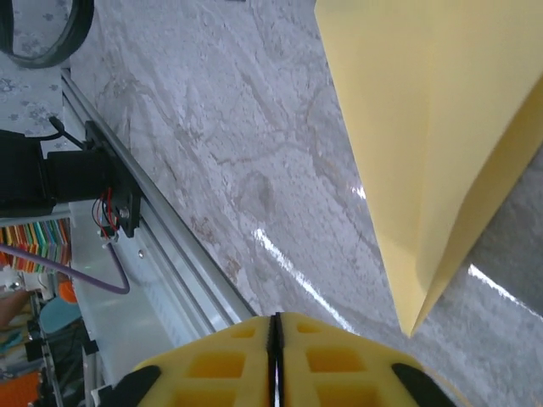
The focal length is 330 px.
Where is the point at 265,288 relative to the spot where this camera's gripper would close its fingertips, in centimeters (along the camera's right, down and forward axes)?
(-0.5, 1.6, 10.8)

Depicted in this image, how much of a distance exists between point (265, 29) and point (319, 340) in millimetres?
154

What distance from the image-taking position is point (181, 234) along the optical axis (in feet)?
0.96

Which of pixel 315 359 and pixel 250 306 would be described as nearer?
pixel 315 359

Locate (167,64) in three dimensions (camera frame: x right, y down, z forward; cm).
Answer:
(-8.3, -11.1, 26.1)

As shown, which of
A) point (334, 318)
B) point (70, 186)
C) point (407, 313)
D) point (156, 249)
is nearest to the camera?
point (407, 313)

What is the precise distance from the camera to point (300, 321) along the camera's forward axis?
0.08 m

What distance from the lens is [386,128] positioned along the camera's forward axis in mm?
124

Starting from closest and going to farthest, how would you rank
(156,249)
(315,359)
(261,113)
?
1. (315,359)
2. (261,113)
3. (156,249)

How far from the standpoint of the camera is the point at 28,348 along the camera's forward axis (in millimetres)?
3053

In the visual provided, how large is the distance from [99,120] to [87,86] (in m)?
0.06

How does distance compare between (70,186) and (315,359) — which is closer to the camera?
(315,359)

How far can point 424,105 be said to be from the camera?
0.11 m

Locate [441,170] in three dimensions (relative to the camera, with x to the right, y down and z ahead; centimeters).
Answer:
(5.7, -1.1, 11.1)

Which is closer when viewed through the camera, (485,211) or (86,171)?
(485,211)

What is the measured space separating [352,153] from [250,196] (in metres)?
0.08

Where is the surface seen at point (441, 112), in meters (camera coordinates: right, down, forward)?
(0.056, -0.030, 0.109)

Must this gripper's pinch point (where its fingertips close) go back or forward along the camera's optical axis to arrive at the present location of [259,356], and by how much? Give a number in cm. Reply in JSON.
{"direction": "back", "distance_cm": 2.7}

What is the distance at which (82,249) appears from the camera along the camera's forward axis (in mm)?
665

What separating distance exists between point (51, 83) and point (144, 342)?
496mm

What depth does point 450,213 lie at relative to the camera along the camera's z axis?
0.11 m

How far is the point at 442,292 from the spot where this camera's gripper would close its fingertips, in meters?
0.06

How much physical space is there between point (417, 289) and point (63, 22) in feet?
2.27

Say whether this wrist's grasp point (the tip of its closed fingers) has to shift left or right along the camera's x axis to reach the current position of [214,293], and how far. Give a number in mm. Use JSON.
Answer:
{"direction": "left", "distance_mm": 47}

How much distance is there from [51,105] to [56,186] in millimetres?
350

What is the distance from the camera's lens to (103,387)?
2.192ft

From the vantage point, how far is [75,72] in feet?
1.68
